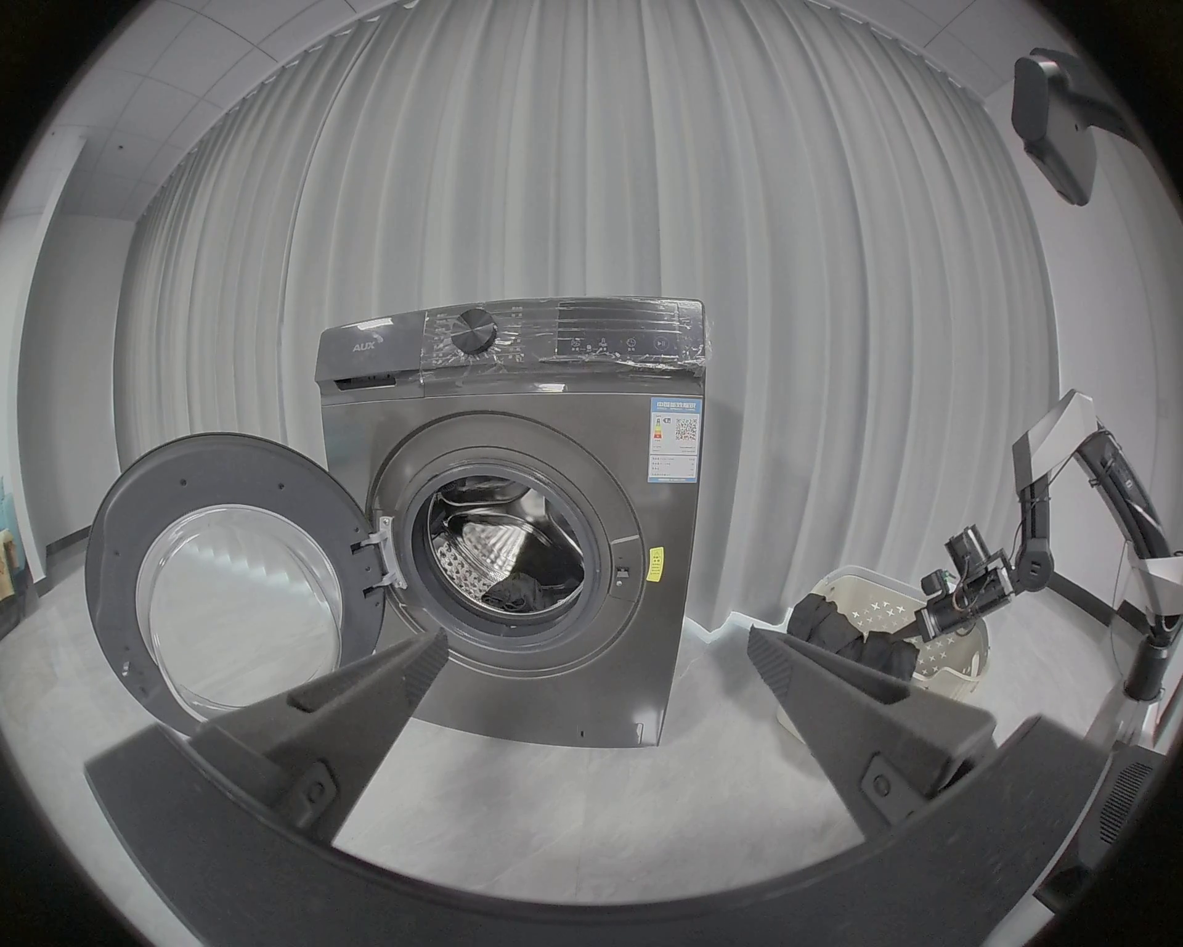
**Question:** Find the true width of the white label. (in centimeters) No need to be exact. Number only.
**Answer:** 7

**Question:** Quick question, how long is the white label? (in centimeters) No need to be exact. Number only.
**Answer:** 11

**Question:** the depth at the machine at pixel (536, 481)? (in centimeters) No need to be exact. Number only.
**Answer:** 43

